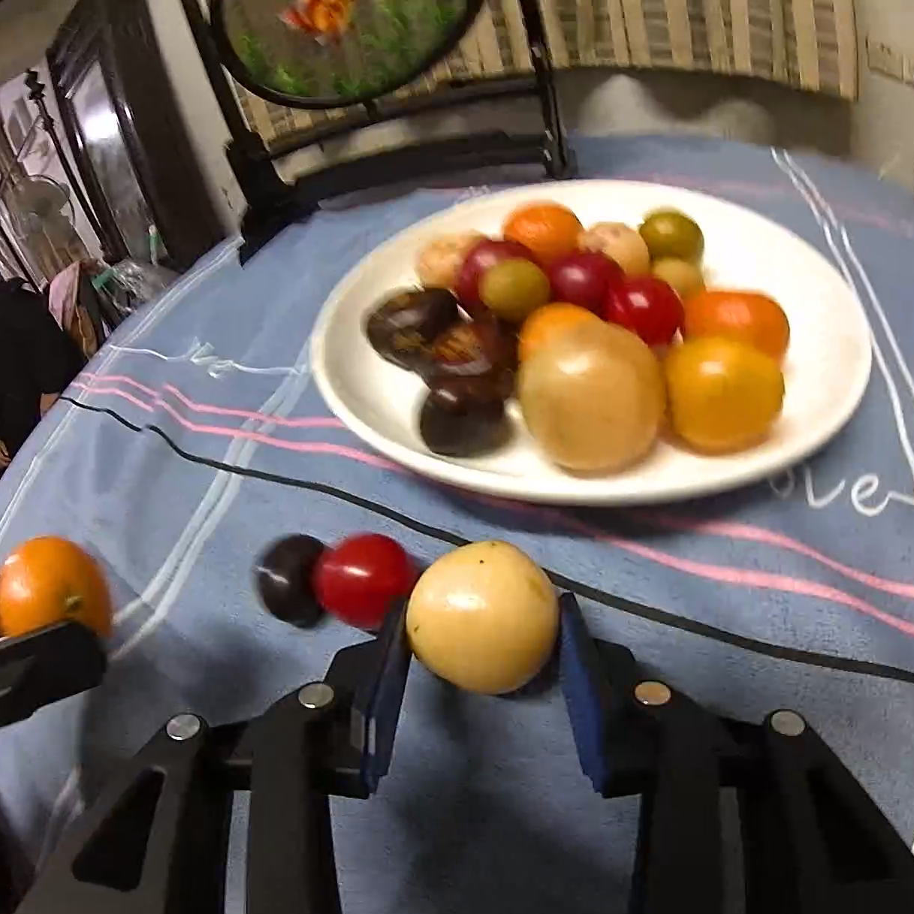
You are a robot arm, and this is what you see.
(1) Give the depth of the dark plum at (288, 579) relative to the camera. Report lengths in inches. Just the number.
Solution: 5.4
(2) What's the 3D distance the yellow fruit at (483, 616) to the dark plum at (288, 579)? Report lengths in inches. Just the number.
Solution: 2.9
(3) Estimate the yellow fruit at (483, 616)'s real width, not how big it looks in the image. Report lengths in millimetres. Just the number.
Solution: 37
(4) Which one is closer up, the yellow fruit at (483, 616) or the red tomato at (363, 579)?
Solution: yellow fruit
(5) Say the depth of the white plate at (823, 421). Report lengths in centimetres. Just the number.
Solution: 11.0
